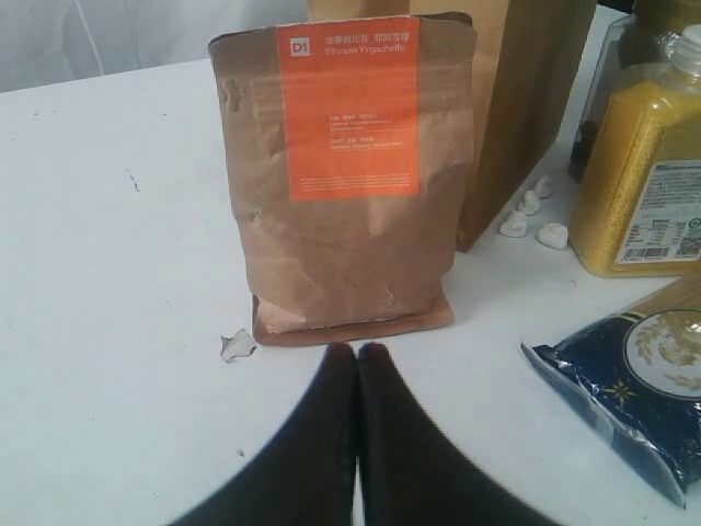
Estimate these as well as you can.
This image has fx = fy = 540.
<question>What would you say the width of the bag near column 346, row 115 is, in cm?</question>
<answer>Approx. 12.5 cm.</answer>
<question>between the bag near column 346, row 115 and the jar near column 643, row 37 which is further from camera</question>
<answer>The jar.</answer>
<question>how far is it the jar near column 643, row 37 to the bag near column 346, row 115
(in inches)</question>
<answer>Approx. 9.7 in.</answer>
